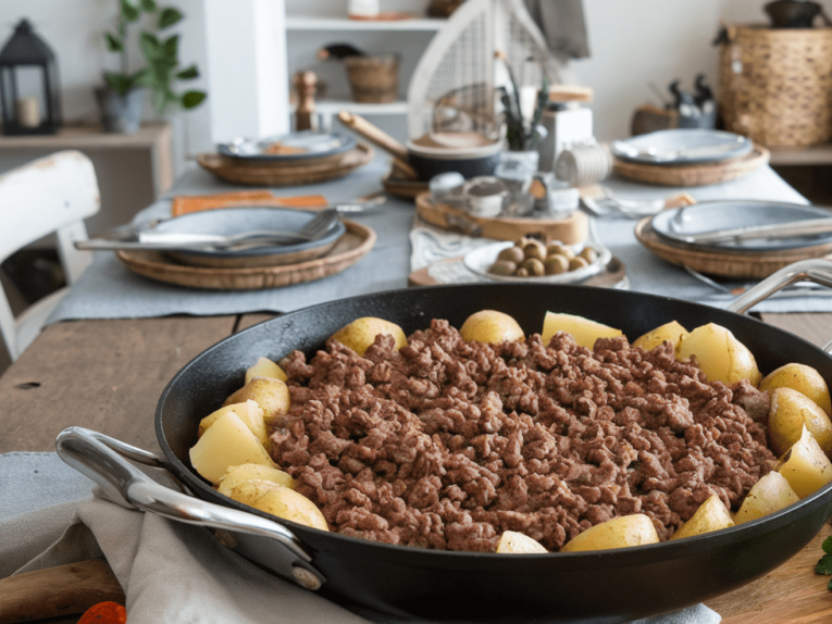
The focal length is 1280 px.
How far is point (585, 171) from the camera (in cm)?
202.5
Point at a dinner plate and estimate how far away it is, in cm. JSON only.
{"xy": [743, 217], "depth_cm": 177.4}
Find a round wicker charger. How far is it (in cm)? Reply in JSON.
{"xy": [253, 275], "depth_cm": 154.0}
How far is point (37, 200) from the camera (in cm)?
189.8
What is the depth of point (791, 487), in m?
1.00
